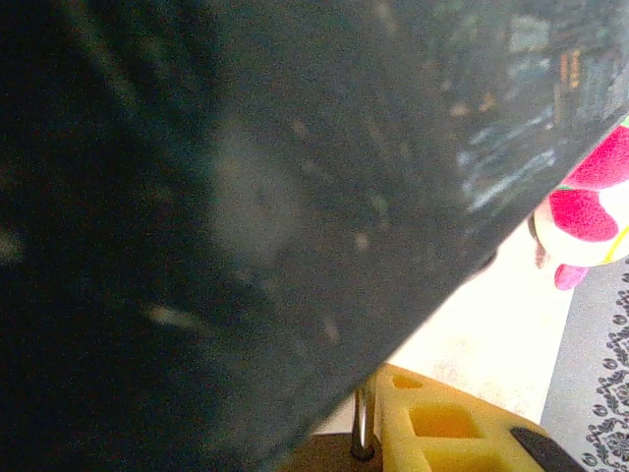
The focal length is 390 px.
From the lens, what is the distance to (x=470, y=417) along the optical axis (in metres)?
0.066

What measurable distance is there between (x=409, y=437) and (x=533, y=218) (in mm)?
314

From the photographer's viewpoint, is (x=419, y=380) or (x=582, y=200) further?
(x=582, y=200)

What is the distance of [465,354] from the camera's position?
0.258 metres

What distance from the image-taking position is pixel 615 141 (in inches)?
7.86

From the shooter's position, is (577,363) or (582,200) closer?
(582,200)

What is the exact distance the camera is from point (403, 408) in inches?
2.75

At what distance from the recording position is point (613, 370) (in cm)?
48.1

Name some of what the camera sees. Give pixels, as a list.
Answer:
- shackle (364, 425)

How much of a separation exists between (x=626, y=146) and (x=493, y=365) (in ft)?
0.595

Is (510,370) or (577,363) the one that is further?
(577,363)

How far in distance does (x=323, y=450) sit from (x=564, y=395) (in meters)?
0.553

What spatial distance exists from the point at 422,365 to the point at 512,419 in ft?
0.519

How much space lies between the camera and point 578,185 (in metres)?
0.220

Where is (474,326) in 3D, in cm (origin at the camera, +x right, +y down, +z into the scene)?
(11.4, 6.0, 26.3)

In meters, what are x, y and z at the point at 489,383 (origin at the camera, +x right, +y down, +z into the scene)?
(0.143, 0.113, 0.302)

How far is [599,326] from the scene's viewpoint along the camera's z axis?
509 millimetres

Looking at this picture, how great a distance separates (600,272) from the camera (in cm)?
53.7
